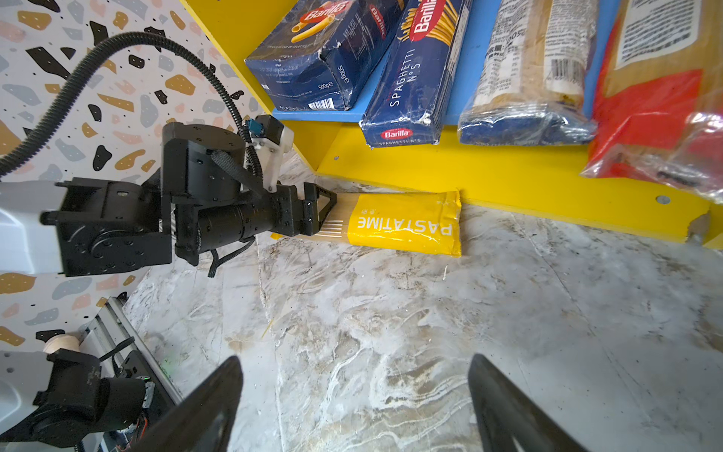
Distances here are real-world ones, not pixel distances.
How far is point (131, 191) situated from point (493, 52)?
13.90 inches

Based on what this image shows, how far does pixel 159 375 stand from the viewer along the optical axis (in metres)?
0.422

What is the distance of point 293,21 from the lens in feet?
1.130

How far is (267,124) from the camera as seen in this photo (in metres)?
0.330

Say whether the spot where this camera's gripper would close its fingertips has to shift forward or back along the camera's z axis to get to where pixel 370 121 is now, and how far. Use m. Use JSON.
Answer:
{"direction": "forward", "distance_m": 0.135}

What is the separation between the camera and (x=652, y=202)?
0.254m

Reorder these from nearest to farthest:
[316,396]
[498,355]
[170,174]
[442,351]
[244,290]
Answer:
[170,174]
[498,355]
[442,351]
[316,396]
[244,290]

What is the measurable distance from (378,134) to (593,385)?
279 mm

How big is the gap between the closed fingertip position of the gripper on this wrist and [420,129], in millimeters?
180

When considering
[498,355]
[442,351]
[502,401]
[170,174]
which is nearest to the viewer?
[502,401]

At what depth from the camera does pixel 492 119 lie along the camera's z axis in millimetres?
184

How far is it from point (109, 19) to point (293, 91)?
52.4 centimetres

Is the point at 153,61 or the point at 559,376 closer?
the point at 559,376

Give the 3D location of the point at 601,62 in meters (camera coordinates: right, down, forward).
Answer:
(0.185, -0.113, 0.190)

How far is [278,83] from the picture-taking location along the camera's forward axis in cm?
30.4

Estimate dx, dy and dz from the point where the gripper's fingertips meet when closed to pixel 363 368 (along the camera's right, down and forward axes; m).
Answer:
(0.010, 0.111, 0.207)

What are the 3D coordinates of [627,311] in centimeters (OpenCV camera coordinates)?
(25.0, 7.5, 23.2)

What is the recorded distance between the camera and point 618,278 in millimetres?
245

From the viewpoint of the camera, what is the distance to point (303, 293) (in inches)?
15.19

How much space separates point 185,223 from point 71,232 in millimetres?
78

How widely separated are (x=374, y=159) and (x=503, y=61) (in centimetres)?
25.5

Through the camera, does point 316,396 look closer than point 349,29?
No

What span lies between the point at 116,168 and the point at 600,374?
0.852 m

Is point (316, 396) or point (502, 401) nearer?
point (502, 401)

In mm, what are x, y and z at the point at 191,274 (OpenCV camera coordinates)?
(-334, 97, 515)

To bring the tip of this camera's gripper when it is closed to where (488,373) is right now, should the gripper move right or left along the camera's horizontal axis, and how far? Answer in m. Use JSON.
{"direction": "right", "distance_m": 0.044}

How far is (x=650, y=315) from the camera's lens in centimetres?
22.5
